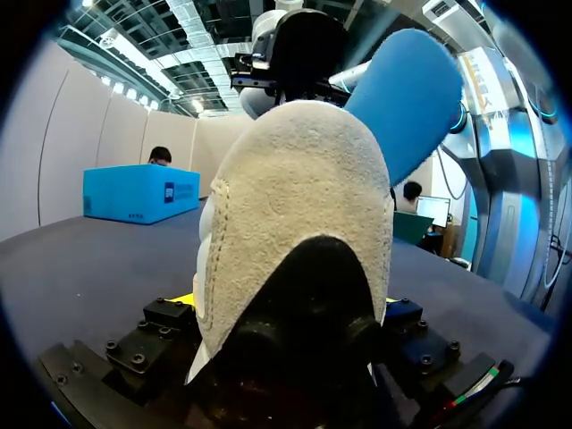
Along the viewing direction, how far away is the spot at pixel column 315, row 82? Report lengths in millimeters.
150 millimeters

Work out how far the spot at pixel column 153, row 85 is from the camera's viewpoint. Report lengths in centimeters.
347.9 centimeters

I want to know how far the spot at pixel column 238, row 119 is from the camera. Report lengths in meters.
2.379 meters

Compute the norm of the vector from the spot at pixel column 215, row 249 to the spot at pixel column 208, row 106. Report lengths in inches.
266.7 inches

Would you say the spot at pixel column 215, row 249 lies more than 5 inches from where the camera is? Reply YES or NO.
NO

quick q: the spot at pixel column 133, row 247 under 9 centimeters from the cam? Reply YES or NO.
NO

